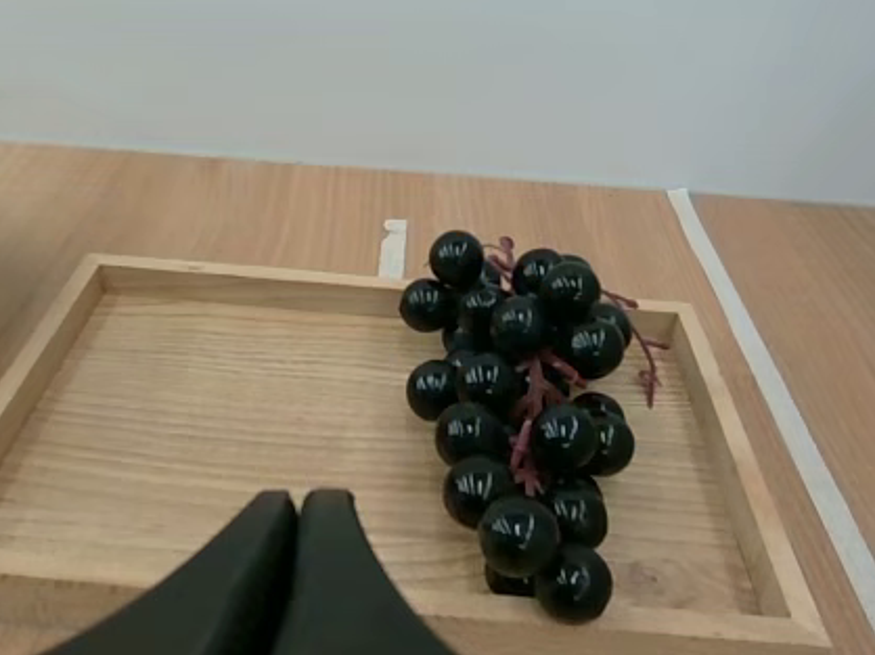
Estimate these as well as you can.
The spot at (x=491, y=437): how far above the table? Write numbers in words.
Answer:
Forty-five millimetres
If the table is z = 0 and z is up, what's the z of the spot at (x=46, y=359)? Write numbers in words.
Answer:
Eighteen millimetres
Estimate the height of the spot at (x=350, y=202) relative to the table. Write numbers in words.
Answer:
Zero millimetres
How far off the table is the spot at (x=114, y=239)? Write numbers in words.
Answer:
Zero millimetres
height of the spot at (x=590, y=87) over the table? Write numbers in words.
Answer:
Sixty millimetres
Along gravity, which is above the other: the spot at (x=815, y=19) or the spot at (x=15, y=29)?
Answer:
The spot at (x=815, y=19)
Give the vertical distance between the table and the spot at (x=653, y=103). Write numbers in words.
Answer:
Fifty-four millimetres
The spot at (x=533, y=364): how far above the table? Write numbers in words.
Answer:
Forty millimetres
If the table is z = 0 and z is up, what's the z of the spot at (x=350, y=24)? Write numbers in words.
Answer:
Eighty-four millimetres
